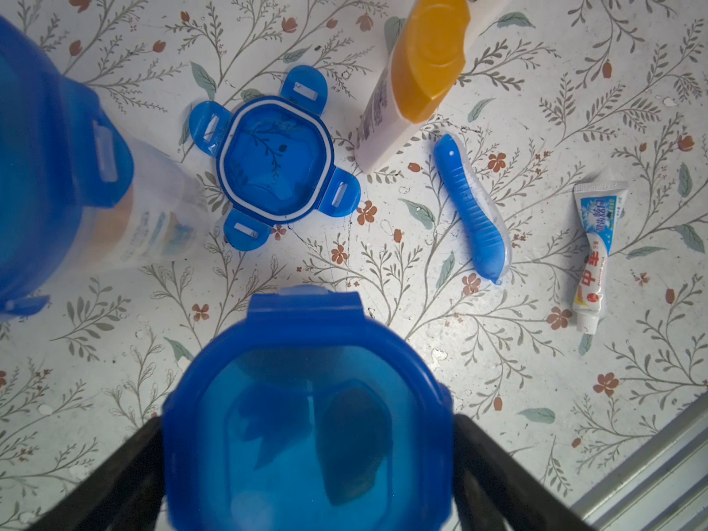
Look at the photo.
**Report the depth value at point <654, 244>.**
Around 260 mm.

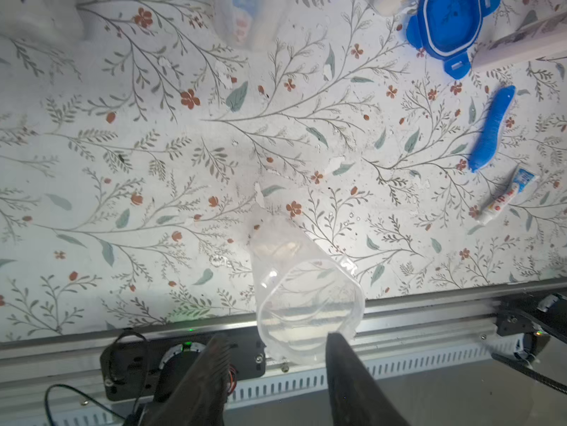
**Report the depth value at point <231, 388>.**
Around 325 mm.

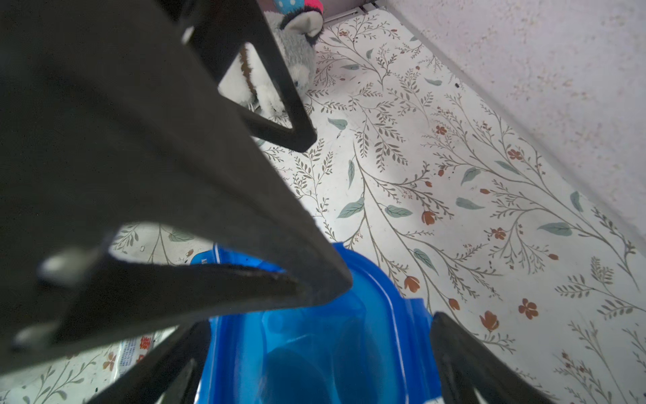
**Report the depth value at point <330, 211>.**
Around 277 mm.

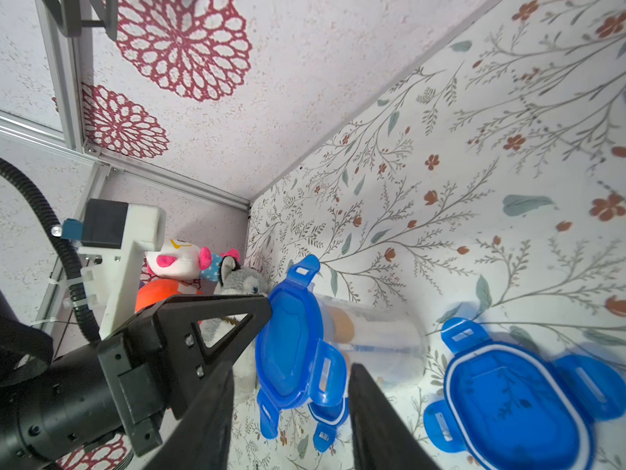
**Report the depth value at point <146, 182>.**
Around 652 mm.

